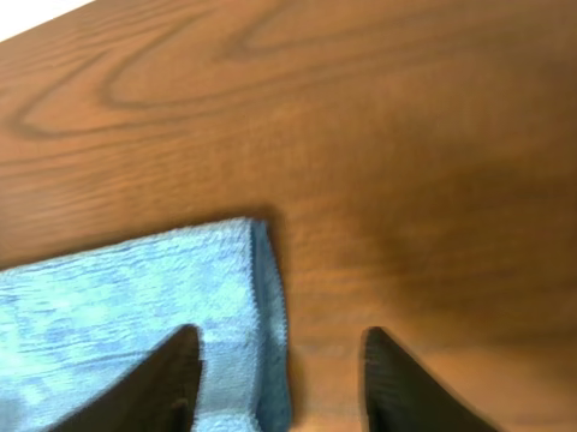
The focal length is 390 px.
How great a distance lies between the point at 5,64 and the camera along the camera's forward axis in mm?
343

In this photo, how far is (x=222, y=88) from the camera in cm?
24.8

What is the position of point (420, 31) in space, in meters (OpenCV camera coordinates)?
(0.072, -0.102, 0.215)

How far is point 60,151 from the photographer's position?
0.281 metres

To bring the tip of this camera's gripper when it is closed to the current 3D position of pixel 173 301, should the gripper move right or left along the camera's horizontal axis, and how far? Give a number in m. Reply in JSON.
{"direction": "left", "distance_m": 0.055}

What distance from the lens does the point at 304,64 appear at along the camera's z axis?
0.767 ft

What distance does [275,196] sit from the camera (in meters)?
0.212

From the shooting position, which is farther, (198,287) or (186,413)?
(198,287)

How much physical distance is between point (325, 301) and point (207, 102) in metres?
0.148

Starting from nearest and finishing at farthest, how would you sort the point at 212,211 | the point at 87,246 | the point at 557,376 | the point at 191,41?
the point at 557,376 → the point at 212,211 → the point at 87,246 → the point at 191,41

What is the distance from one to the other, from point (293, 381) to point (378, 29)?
0.196 m

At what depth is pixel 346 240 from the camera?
19.2 centimetres

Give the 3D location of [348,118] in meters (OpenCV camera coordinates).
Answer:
(0.032, -0.053, 0.213)

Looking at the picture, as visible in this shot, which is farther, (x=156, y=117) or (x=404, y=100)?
(x=156, y=117)

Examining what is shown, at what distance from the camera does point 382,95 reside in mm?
210

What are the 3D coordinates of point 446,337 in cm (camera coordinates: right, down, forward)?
(6.6, 5.1, 16.5)

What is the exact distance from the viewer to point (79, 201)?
0.259 metres

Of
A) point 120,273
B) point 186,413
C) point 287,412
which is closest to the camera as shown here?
point 186,413

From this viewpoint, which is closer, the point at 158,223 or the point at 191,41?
the point at 158,223

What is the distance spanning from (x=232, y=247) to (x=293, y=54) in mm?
130

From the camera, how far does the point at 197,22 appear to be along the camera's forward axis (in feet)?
0.906

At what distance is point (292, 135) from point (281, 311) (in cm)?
9.7

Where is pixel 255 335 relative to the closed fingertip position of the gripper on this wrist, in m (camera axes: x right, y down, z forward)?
(-0.013, 0.020, 0.082)

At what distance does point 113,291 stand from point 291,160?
0.117m

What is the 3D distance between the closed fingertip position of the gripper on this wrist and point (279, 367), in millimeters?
92

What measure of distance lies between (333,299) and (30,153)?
0.259 meters

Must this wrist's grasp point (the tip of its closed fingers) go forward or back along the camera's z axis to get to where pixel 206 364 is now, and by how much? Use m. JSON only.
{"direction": "forward", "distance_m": 0.085}
